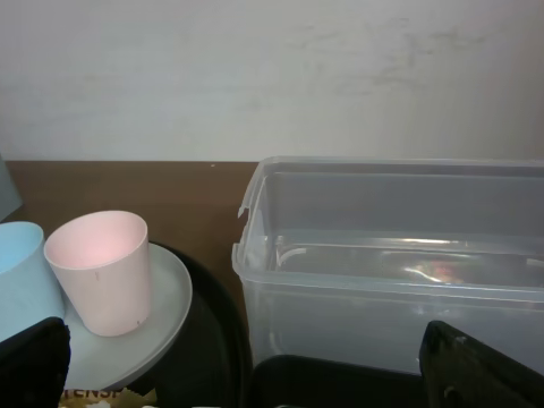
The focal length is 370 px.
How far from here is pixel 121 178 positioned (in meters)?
0.582

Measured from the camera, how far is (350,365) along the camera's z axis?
0.233m

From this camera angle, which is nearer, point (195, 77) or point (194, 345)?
point (194, 345)

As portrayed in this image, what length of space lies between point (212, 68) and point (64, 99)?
26.4 centimetres

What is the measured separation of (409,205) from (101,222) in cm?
29.3

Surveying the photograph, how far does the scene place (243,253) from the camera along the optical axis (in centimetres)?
23.4

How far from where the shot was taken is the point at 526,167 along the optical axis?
35.6 cm

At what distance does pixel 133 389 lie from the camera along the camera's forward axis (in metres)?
0.257

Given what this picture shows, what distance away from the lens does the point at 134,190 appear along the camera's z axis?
0.544 metres

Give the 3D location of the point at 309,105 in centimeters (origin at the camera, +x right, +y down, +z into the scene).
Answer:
(5.8, -15.3, 58.0)

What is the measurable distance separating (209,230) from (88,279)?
0.724 ft

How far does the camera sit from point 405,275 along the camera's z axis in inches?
14.65

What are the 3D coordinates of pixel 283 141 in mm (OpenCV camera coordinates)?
(18, -104, 610)

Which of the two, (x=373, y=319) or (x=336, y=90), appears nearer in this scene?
(x=373, y=319)

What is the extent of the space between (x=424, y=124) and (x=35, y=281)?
1.819ft

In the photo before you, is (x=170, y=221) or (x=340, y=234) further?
(x=170, y=221)

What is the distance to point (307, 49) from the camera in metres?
0.539

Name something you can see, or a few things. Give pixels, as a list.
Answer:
- clear tub (427, 243)
